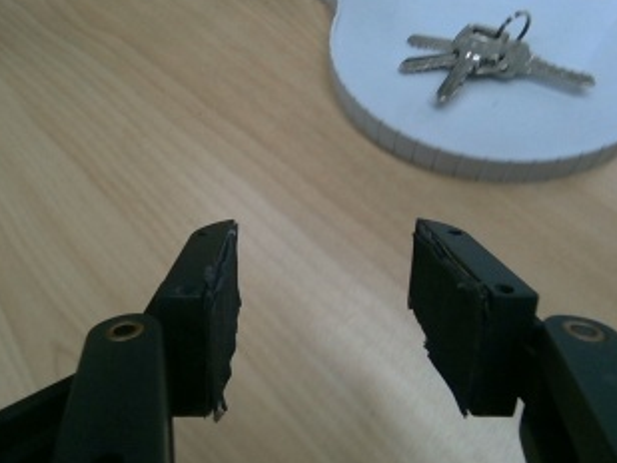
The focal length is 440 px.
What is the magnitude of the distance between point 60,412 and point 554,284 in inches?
7.01

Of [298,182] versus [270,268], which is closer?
[270,268]

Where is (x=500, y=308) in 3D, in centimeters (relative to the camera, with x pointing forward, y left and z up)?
(7.1, -3.1, -1.2)

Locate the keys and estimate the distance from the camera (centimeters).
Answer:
(488, 58), 21.3 centimeters

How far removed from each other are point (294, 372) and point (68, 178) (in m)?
0.16

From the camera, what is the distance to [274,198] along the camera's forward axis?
207mm

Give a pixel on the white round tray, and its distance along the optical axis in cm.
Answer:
(506, 154), 19.4 cm

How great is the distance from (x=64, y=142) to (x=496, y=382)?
9.59 inches

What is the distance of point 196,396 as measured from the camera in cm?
7.5

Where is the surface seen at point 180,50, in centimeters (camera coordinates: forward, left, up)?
(26.5, 8.0, 11.2)

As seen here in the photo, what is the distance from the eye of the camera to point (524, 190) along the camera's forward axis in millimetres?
200

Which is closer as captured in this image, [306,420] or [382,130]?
[306,420]

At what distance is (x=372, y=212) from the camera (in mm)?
200

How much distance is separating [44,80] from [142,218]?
13.4 centimetres

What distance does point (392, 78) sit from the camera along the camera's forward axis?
22.3 centimetres

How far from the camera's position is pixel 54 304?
0.616 ft

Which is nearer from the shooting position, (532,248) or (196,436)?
(196,436)

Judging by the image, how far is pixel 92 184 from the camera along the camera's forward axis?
0.22 metres

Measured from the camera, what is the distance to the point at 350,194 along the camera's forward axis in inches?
8.08
